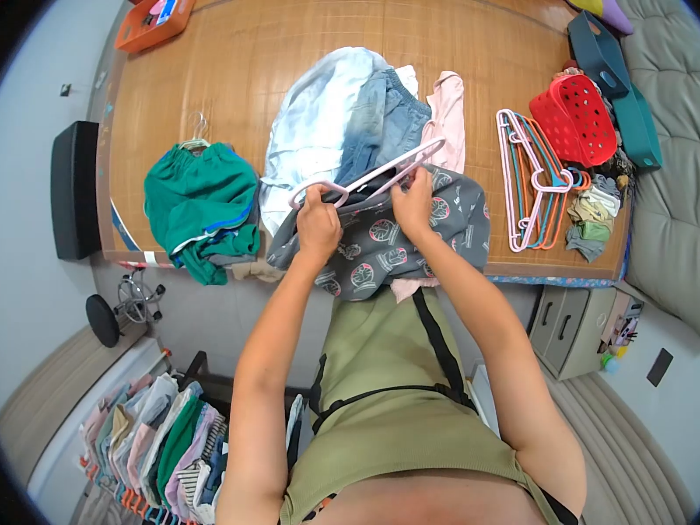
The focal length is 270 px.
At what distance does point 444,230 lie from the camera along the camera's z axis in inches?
22.96

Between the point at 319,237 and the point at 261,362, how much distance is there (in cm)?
19.9

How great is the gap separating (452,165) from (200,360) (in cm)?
154.4

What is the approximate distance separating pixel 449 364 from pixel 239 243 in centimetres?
55.5

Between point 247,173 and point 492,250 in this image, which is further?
point 492,250

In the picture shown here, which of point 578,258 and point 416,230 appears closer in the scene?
point 416,230

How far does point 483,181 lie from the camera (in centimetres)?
63.8

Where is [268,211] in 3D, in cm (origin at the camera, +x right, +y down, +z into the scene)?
(-20.8, -12.9, 65.8)

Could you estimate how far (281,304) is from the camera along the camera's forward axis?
36.3cm

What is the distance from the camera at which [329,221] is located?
398mm

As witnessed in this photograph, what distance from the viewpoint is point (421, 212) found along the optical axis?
0.43 metres

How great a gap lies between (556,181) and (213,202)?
92.7cm

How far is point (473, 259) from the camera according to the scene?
0.68 meters

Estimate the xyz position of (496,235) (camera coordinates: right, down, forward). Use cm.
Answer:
(41.3, -7.8, 67.9)

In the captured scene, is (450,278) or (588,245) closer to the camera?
(450,278)

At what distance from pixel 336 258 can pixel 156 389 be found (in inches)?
40.81

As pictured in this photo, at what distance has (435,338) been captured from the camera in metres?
0.52

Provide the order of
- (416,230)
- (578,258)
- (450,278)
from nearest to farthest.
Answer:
(450,278)
(416,230)
(578,258)

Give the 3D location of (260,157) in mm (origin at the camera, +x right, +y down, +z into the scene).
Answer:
(-235, -271, 635)

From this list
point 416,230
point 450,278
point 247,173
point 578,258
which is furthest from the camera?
point 578,258

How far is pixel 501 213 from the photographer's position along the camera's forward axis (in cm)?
64.9

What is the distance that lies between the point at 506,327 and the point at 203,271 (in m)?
0.70

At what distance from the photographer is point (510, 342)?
0.29 metres
